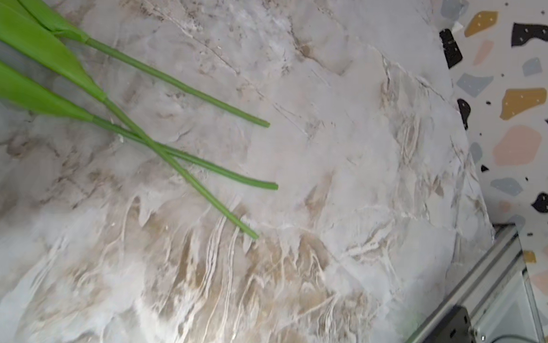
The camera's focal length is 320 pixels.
(1) Please report the distance between the lens and the point at (188, 166).
Solution: 252 mm
(2) Please compare the point at (389, 210) and the point at (165, 55) and say which is nearer to the camera.
Solution: The point at (165, 55)
(3) Note to self: check how much farther the point at (339, 139) is from the camera than the point at (202, 110).
Solution: 101 mm
